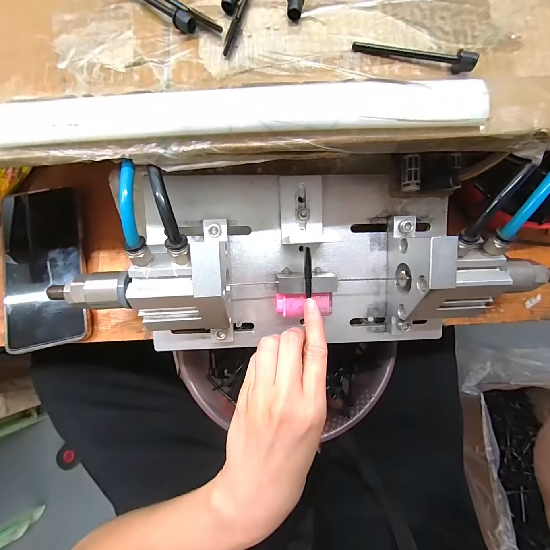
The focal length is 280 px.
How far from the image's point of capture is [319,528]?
0.288 m

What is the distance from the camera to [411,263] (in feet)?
0.735

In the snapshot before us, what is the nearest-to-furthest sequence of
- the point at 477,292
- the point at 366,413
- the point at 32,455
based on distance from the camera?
the point at 477,292 < the point at 366,413 < the point at 32,455

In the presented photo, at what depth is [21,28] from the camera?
0.616ft

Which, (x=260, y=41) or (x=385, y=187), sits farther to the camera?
(x=385, y=187)

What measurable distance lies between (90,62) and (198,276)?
0.155 m

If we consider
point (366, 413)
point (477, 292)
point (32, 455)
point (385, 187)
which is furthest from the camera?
point (32, 455)

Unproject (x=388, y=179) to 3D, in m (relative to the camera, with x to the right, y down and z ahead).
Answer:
(0.103, -0.087, 0.256)

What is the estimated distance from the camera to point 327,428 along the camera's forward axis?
0.435 metres

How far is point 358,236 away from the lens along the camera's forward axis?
260 millimetres

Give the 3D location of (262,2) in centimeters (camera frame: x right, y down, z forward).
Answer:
(-0.9, -18.3, 18.9)

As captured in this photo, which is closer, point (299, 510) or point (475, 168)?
point (475, 168)

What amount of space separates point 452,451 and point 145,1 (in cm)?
59.1

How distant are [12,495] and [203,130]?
4.615 ft

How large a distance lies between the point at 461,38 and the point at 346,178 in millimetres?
113

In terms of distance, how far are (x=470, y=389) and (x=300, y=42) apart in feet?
2.105

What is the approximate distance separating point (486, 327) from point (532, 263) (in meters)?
0.547

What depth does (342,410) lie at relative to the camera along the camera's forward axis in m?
0.444

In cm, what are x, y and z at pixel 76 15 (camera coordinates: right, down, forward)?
(-13.3, -17.4, 18.9)

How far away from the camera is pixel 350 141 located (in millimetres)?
173

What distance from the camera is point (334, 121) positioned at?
163mm

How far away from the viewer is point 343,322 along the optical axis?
0.271 meters

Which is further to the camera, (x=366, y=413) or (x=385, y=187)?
(x=366, y=413)
